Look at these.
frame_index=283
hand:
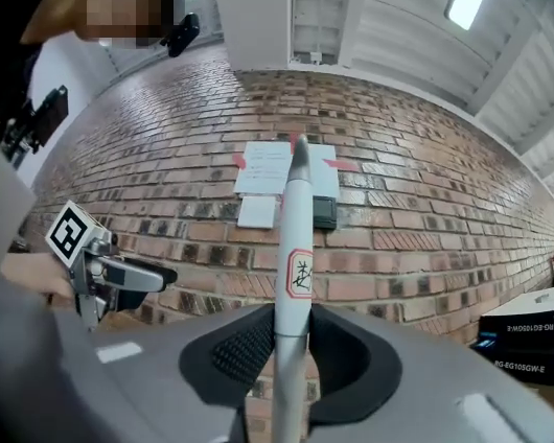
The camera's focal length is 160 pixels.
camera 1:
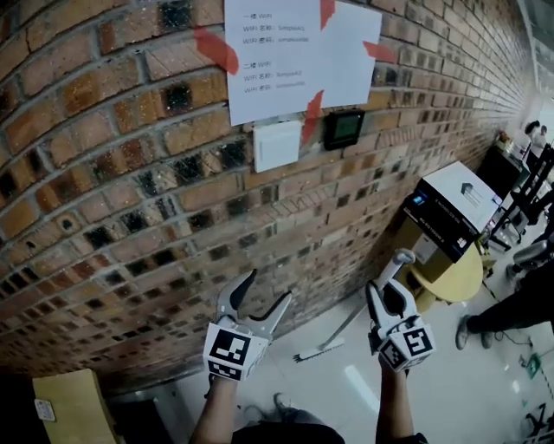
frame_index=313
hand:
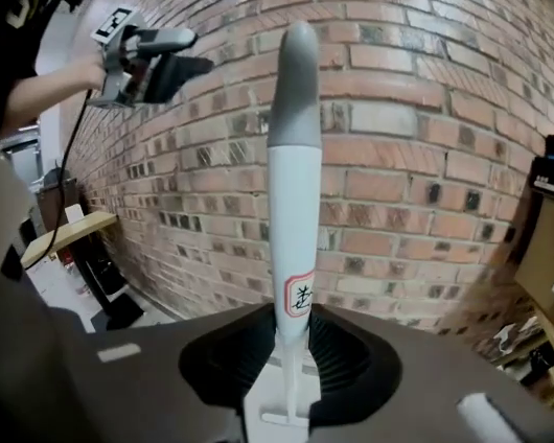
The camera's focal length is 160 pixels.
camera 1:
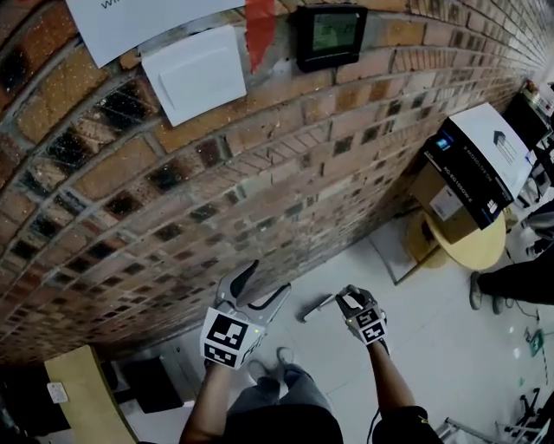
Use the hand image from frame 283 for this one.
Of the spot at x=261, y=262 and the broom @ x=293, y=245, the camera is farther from the spot at x=261, y=262.
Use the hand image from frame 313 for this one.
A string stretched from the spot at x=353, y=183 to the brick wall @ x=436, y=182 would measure 160 mm.
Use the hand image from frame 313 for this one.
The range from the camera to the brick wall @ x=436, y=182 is 202 mm.
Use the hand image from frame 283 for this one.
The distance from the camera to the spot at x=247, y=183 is 444 mm.
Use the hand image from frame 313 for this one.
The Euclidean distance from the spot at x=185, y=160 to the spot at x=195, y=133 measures 77 mm.
